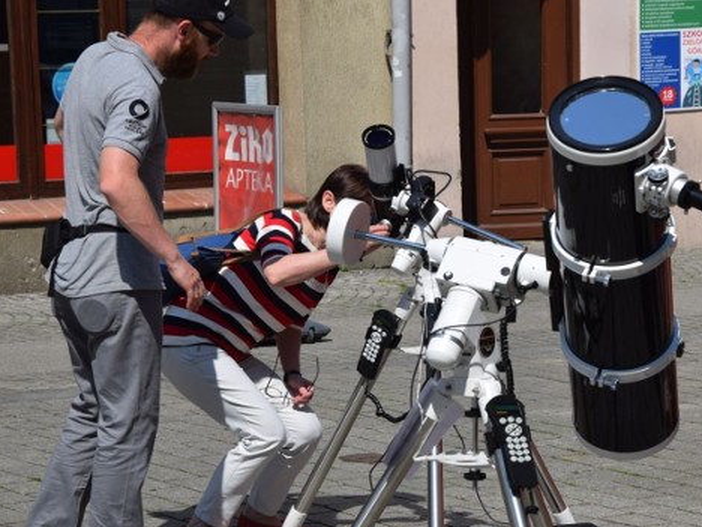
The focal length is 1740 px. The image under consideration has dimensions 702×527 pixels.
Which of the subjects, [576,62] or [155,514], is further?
[576,62]

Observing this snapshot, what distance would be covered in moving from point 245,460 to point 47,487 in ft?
2.12

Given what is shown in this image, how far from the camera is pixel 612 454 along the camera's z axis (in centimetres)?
445

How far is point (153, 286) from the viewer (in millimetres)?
5237

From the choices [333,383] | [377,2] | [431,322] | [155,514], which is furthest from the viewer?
[377,2]

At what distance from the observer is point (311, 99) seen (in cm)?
1336

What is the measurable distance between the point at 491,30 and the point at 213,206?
3.45 meters

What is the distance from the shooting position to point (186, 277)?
500 centimetres

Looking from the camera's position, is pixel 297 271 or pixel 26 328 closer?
pixel 297 271

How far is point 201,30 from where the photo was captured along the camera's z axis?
529cm

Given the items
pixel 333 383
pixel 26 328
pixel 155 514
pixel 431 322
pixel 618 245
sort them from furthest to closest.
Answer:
1. pixel 26 328
2. pixel 333 383
3. pixel 155 514
4. pixel 431 322
5. pixel 618 245

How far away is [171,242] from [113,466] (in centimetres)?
73

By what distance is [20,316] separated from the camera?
11.4 metres

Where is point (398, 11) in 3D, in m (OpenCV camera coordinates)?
(0.36, -1.92, 13.27)

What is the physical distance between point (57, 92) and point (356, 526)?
839 centimetres

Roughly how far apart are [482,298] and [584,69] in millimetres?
10314

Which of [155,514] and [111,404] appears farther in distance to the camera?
[155,514]

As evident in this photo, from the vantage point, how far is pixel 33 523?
5.47 metres

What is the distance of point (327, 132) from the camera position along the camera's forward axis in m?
13.4

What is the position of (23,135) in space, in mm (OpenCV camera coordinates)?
(-2351, -915, 12493)

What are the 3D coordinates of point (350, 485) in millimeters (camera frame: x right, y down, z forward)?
(-3, 871, 6841)

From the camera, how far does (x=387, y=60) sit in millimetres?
13468

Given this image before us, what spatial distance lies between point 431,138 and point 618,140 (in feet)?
31.4
